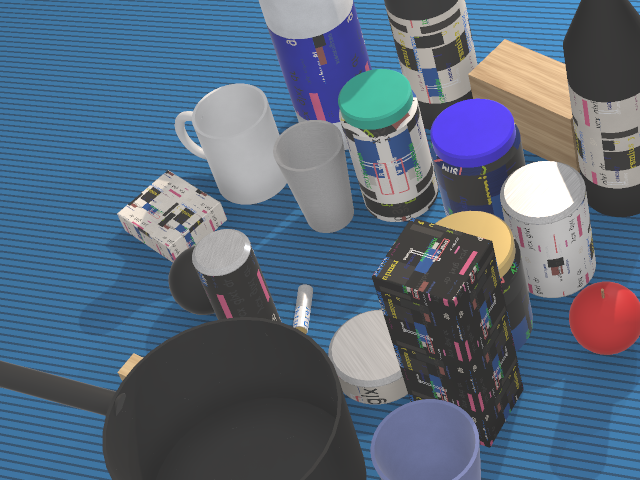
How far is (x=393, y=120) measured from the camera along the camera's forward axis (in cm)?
135.3

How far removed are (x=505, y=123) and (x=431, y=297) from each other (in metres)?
0.25

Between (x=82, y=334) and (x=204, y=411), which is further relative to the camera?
(x=82, y=334)

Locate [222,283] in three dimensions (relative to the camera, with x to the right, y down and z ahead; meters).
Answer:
(-0.084, 0.038, 1.290)

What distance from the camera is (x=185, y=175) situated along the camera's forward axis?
1.56m

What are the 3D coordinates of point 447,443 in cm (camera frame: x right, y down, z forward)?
(10.3, 16.4, 120.2)

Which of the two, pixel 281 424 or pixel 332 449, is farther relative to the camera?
pixel 281 424

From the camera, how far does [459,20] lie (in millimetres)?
1431

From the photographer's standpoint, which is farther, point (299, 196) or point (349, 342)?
point (299, 196)

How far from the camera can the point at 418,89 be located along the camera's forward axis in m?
1.49

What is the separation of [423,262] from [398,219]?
298mm

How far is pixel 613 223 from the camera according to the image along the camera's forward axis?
139.1cm

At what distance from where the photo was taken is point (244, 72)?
5.420ft

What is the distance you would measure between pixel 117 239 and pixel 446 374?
1.507ft

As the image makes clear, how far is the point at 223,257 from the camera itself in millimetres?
1289

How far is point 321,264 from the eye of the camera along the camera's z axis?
1439 millimetres

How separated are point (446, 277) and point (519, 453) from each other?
0.20m

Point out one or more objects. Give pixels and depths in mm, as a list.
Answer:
- box [171,216]: 1489 mm
- battery [303,308]: 1390 mm
